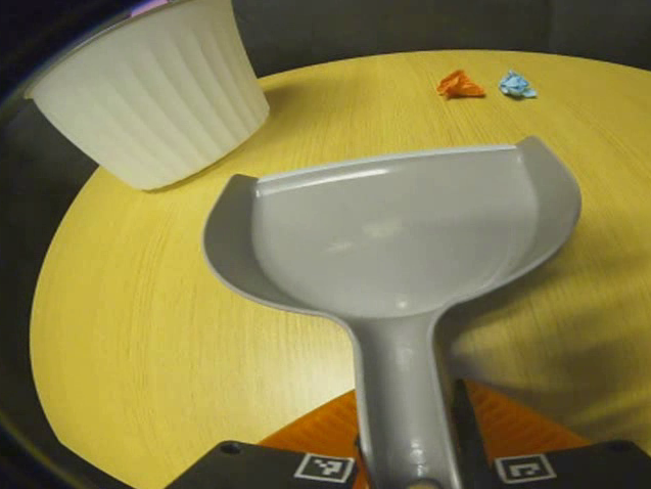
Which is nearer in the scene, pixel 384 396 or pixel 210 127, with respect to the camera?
pixel 384 396

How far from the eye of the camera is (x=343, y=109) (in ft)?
1.15

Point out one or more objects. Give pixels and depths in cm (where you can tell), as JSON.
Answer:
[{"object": "grey dustpan", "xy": [396, 227], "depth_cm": 19.5}, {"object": "wooden desktop", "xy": [160, 350], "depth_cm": 21.6}, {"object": "white ribbed garbage bin", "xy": [155, 99]}]

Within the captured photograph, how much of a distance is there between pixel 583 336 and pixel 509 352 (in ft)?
0.15

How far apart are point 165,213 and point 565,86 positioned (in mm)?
520

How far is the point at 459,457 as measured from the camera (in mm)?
78

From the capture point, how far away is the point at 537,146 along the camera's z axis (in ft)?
0.57

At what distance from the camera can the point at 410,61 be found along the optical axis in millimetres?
424

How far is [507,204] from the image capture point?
0.18 metres

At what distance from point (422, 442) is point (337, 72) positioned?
52.0 cm

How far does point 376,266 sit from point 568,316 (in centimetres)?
11.7

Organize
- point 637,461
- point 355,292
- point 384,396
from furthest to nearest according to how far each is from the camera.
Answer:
point 355,292
point 384,396
point 637,461

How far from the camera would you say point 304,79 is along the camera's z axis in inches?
17.93

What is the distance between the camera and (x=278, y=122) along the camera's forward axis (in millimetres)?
366

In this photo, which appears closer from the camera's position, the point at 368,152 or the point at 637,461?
the point at 637,461

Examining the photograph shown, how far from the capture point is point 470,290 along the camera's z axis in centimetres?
15.6

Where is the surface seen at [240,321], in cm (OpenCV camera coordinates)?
(-5.9, 5.6, 20.9)

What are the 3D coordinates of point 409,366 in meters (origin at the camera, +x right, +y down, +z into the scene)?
(0.031, 0.055, 0.117)
